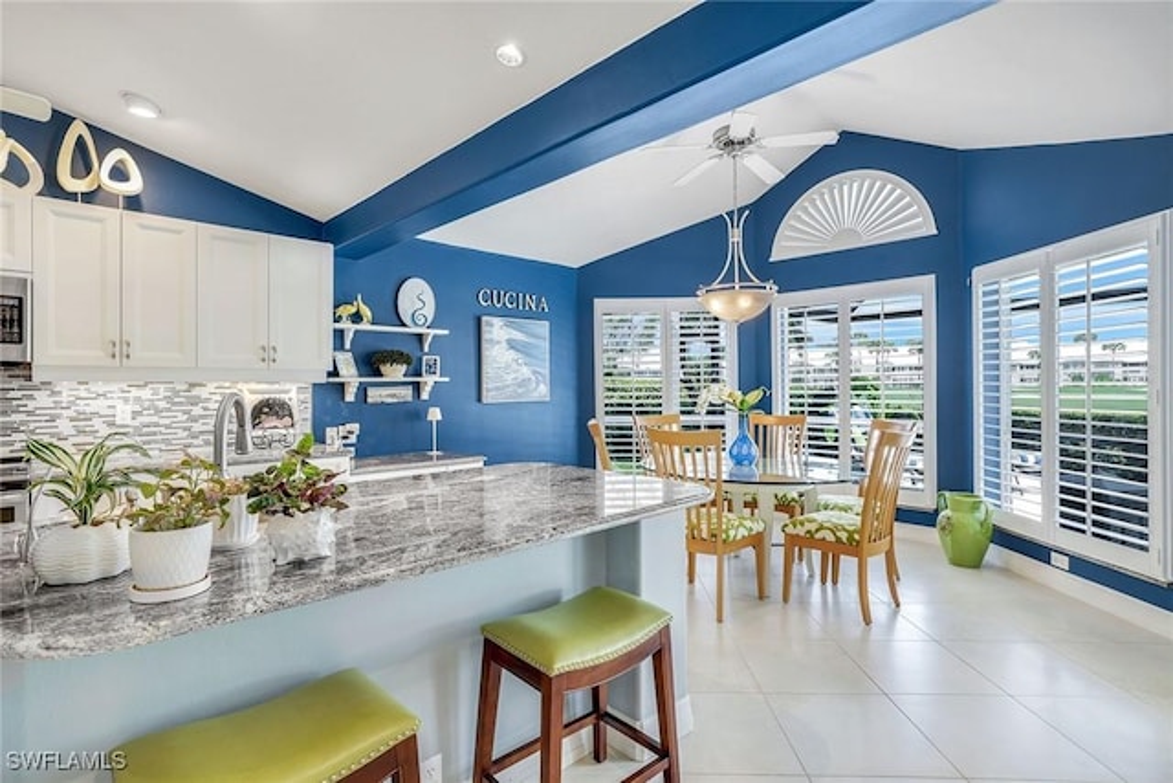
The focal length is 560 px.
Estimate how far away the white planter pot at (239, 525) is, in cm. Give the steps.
Edge pixels: (236, 495), (236, 550)
True size ≈ 13.2 cm
Size in the image = 550 − 495 = 55 px
Depth = focal length × true size ÷ size in the image = 560 × 13.2 ÷ 55 = 134.4 cm
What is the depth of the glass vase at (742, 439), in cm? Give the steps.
Edge pixels: (742, 412), (742, 467)
True size ≈ 38.0 cm
Size in the image = 467 − 412 = 55 px
Depth = focal length × true size ÷ size in the image = 560 × 38.0 ÷ 55 = 386.9 cm
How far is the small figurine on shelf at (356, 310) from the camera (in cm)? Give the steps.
Edge pixels: (333, 312), (372, 312)
True size ≈ 29.2 cm
Size in the image = 372 − 333 = 39 px
Depth = focal length × true size ÷ size in the image = 560 × 29.2 ÷ 39 = 419.3 cm
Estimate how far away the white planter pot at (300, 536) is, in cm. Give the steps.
Edge pixels: (266, 535), (335, 535)
True size ≈ 15.0 cm
Size in the image = 335 − 266 = 69 px
Depth = focal length × true size ÷ size in the image = 560 × 15.0 ÷ 69 = 121.7 cm
